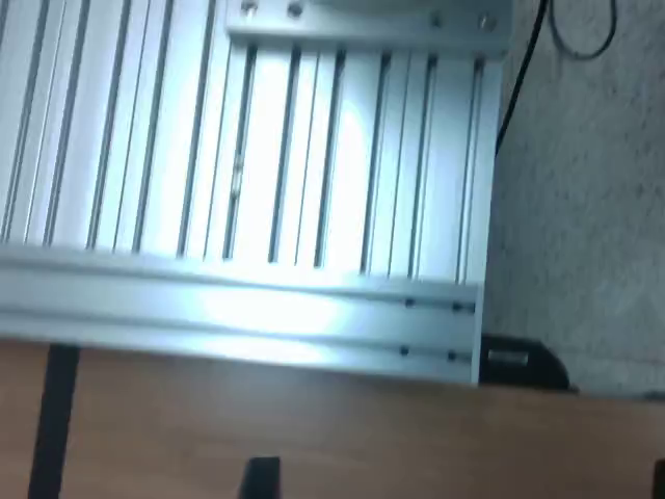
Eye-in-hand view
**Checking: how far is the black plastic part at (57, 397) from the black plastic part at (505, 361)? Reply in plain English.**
Going straight from the black plastic part at (57, 397) to the black plastic part at (505, 361) covers 0.486 m.

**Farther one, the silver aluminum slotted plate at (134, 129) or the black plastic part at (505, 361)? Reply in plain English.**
In this photo, of the silver aluminum slotted plate at (134, 129) and the black plastic part at (505, 361), the more distant one is the black plastic part.

